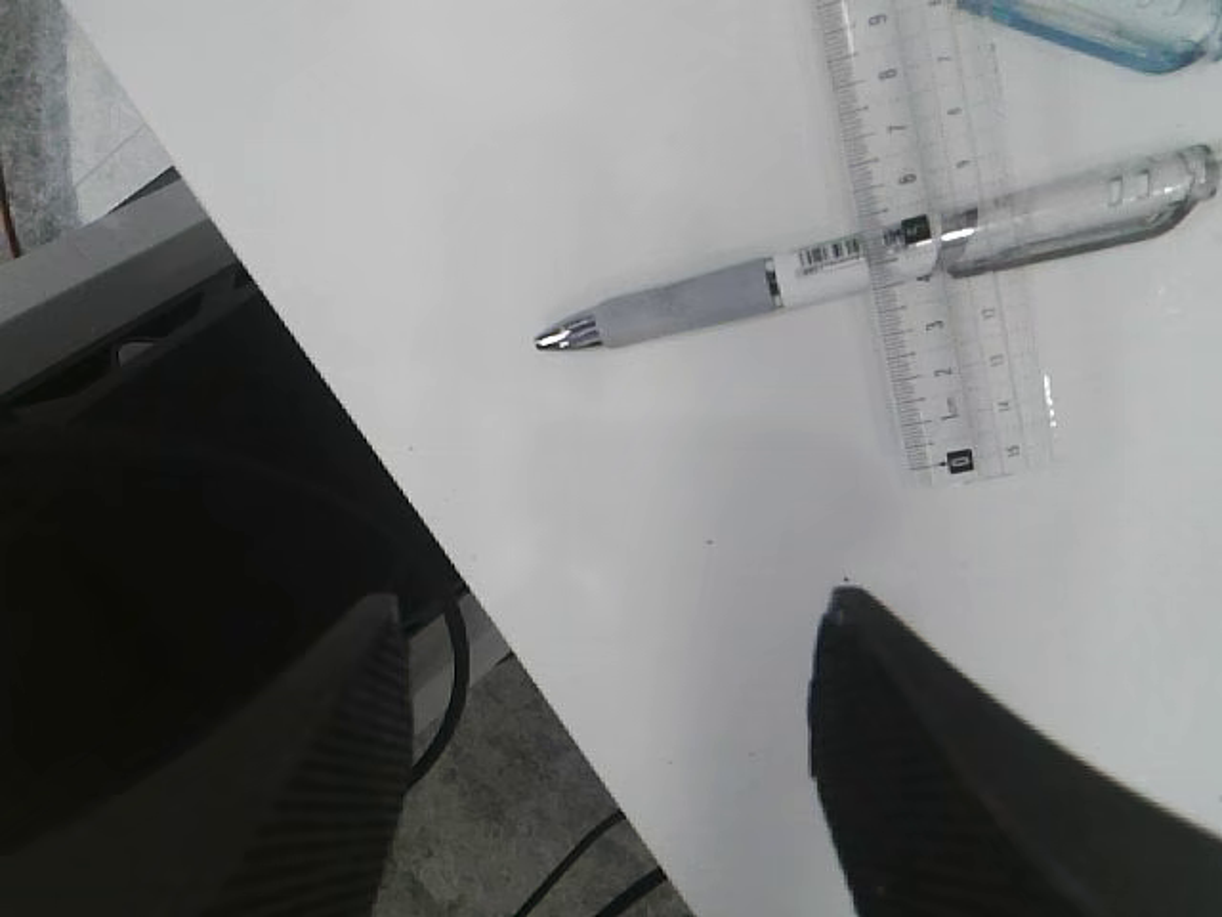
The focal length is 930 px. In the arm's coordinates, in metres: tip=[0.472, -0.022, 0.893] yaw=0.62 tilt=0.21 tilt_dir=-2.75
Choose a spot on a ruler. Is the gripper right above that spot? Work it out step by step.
Ruler: at (928, 251)
Spot straight below the gripper: (686, 369)
Offset right in the image ≈ 0.049 m
Offset up in the image ≈ 0.030 m
Image right, in the arm's axes = (cos(yaw), sin(yaw)) = (cos(0.62), sin(0.62)) = (0.814, 0.581)
Image up, in the arm's axes = (-sin(yaw), cos(yaw)) = (-0.581, 0.814)
Move = offset right * image right + offset up * image up = 0.049 * (0.814, 0.581) + 0.030 * (-0.581, 0.814) = (0.022, 0.053) m
New position = tip + move = (0.472, -0.022) + (0.022, 0.053) = (0.494, 0.031) m
Length of the move = sqrt(0.022^2 + 0.053^2) = 0.057 m
Lined up (within 0.02 m)? 0.057 >= 0.02, so no
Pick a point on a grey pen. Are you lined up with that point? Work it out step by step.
Grey pen: at (839, 270)
Spot straight below the gripper: (686, 369)
Offset right in the image ≈ 0.031 m
Offset up in the image ≈ 0.027 m
Image right, in the arm's axes = (cos(yaw), sin(yaw)) = (cos(0.62), sin(0.62)) = (0.814, 0.581)
Image up, in the arm's axes = (-sin(yaw), cos(yaw)) = (-0.581, 0.814)
Move = offset right * image right + offset up * image up = 0.031 * (0.814, 0.581) + 0.027 * (-0.581, 0.814) = (0.010, 0.040) m
New position = tip + move = (0.472, -0.022) + (0.010, 0.040) = (0.482, 0.018) m
Length of the move = sqrt(0.010^2 + 0.040^2) = 0.041 m
Lined up (within 0.02 m)? 0.041 >= 0.02, so no
